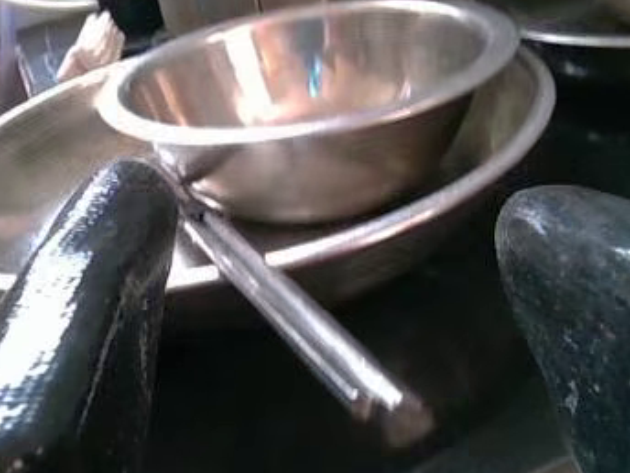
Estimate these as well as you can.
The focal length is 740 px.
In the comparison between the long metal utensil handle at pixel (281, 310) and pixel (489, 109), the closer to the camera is the long metal utensil handle at pixel (281, 310).
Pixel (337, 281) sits 16.5 centimeters from the camera.
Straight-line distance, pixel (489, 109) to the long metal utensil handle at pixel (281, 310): 9.4 centimeters.
